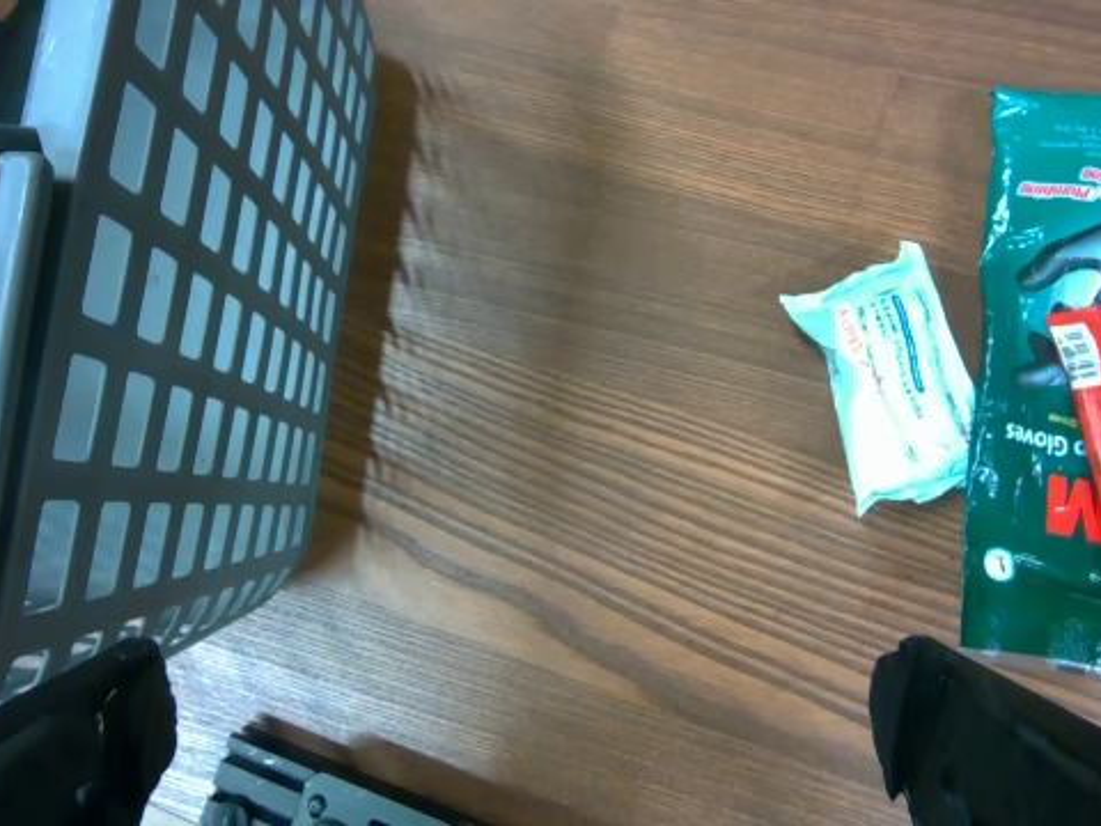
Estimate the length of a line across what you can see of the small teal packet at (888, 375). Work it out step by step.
Actual span ~ 11.5 cm
Opposite edges: (852, 275), (933, 497)
Span in the image = sqrt((933 - 852)**2 + (497 - 275)**2) = 236 px
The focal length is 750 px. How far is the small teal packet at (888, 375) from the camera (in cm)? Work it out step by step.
Depth = focal length * actual span / span in the image = 750 * 11.5 / 236 = 36.5 cm
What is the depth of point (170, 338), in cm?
22.2
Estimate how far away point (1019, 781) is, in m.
0.072
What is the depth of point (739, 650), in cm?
38.3
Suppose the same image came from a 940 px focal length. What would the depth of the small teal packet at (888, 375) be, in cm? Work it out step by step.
Depth = focal length * actual span / span in the image = 940 * 11.5 / 236 = 45.8 cm
